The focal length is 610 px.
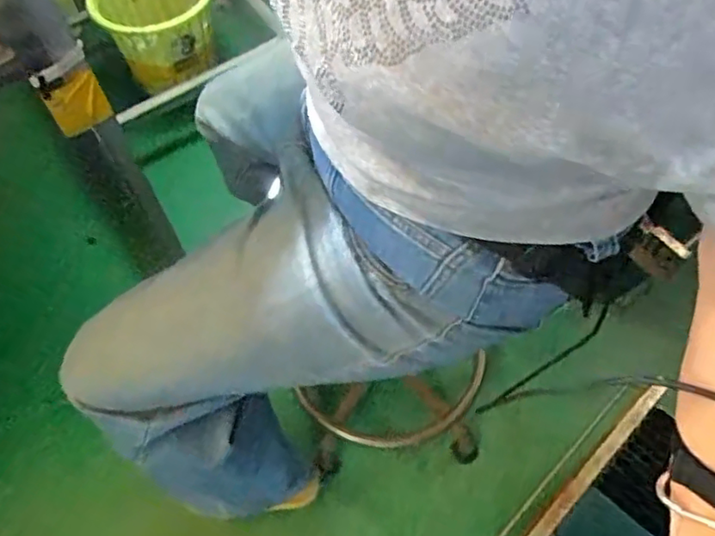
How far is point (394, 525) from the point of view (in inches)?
38.59

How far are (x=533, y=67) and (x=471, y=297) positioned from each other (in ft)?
0.880

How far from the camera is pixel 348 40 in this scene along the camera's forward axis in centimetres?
25.2

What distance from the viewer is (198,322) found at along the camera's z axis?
50.0 cm

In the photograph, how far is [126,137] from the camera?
1.222 metres

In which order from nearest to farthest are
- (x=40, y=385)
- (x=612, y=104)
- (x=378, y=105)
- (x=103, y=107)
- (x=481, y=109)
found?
(x=612, y=104) → (x=481, y=109) → (x=378, y=105) → (x=103, y=107) → (x=40, y=385)

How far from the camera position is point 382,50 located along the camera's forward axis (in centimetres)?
24.3

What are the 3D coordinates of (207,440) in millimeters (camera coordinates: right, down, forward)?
(-149, 171, 610)

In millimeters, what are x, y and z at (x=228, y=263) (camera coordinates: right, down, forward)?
(-112, -4, 527)

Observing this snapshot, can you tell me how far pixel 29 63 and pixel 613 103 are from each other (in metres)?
0.577

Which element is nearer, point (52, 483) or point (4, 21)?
point (4, 21)

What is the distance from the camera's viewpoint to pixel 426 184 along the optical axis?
0.364 metres

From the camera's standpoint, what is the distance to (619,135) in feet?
0.701

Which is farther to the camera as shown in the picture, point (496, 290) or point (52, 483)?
point (52, 483)

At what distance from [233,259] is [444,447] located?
64.3 cm

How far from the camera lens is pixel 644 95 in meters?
0.198

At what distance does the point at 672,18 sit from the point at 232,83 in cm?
63.0

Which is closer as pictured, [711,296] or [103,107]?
[711,296]

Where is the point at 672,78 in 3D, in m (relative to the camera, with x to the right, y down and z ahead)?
(0.096, -0.058, 0.189)

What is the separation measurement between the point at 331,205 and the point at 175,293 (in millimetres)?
155

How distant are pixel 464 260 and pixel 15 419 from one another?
89.2cm

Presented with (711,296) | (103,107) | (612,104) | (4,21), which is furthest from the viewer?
(103,107)

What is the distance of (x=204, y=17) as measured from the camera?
4.282 feet
